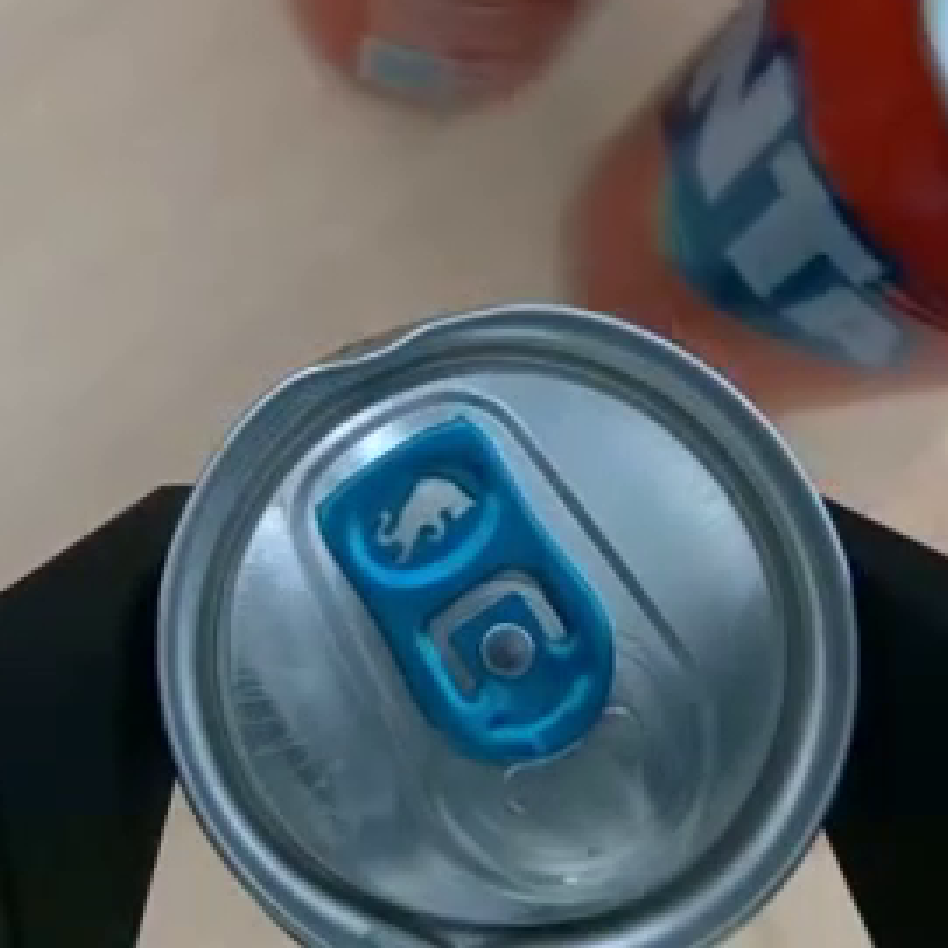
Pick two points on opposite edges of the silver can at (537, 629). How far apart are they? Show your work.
True size ≈ 5.1 cm
Edge pixels: (162, 629), (851, 629)
Size in pixels = 851 - 162 = 689 px
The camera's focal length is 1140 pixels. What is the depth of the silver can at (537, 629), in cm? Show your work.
Distance = focal length * true size / size in pixels = 1140 * 5.1 / 689 = 8.4 cm
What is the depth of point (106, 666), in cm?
7.6
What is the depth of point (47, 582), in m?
0.082
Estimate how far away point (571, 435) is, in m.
0.089
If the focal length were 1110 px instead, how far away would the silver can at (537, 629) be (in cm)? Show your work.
Distance = focal length * true size / size in pixels = 1110 * 5.1 / 689 = 8.2 cm
